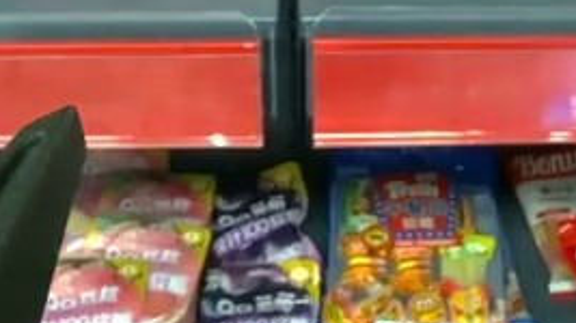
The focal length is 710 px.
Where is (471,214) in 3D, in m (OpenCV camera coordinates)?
(0.153, 0.045, 0.592)

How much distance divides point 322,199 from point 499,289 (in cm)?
16.9

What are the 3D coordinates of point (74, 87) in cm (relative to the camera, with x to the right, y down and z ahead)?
(-7.1, -2.5, 23.9)

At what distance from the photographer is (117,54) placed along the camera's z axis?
234mm

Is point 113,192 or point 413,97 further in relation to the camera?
point 113,192

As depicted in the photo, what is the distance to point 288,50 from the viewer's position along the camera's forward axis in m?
0.241

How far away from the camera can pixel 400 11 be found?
23.7 cm

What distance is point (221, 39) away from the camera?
23.4 cm

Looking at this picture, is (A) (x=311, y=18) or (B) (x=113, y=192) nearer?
(A) (x=311, y=18)

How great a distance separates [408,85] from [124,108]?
0.096 m

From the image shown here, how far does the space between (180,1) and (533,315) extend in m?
0.435

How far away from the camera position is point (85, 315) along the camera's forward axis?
1.811ft

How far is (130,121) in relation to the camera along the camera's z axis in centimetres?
24.4

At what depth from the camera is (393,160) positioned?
2.062ft

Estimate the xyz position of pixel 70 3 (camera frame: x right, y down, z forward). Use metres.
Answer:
(-0.074, -0.054, 0.244)

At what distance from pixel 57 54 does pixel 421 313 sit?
0.375 metres

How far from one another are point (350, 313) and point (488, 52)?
0.336 metres

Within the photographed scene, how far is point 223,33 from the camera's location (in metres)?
0.237

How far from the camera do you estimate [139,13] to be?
0.239 meters

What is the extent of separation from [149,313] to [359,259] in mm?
169
